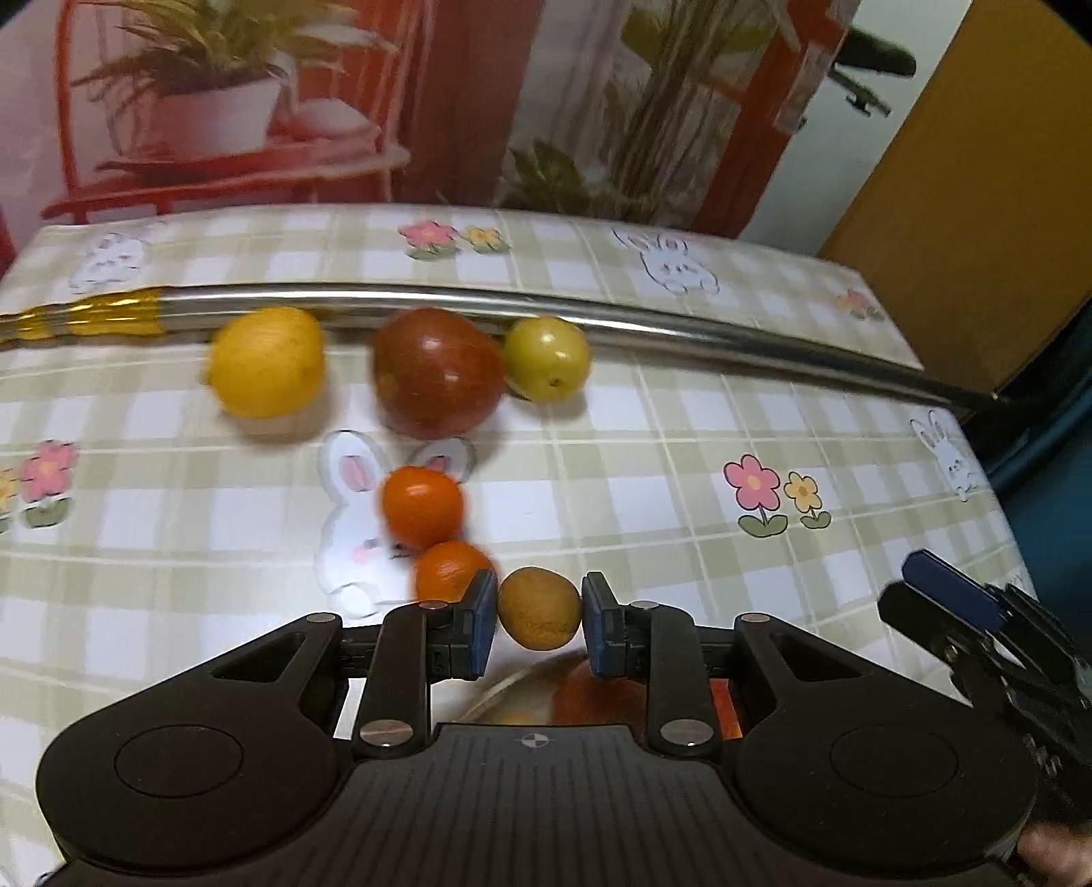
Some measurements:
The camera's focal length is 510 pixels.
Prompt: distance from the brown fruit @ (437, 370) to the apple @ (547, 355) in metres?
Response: 0.063 m

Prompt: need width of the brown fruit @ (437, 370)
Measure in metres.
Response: 0.059 m

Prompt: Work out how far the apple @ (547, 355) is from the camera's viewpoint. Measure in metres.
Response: 0.252 m

